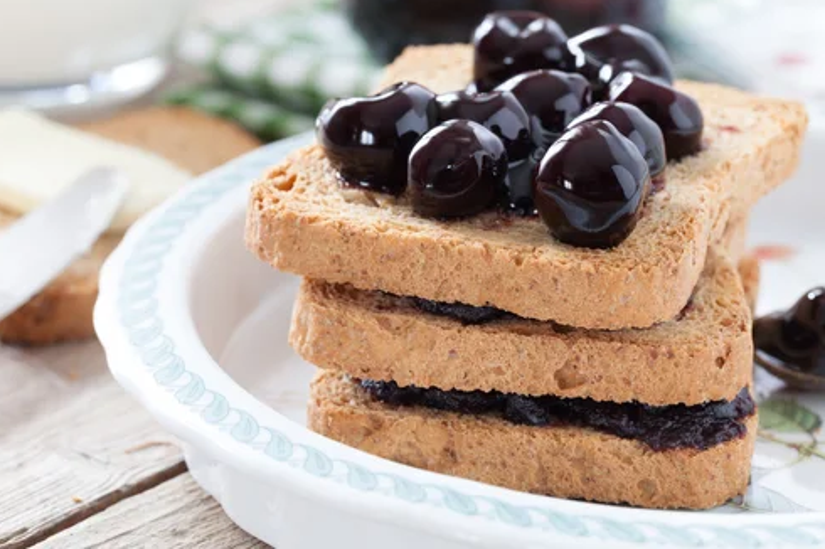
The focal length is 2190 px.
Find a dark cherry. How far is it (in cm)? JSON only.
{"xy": [591, 186], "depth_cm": 36.3}
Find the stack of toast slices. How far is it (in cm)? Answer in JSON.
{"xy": [539, 319], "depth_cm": 37.4}
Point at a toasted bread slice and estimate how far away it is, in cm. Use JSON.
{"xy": [514, 243], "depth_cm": 37.4}
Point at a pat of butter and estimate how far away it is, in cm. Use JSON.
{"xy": [42, 164], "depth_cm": 50.2}
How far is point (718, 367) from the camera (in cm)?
37.5
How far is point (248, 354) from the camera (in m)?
0.431
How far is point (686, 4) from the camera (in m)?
0.625
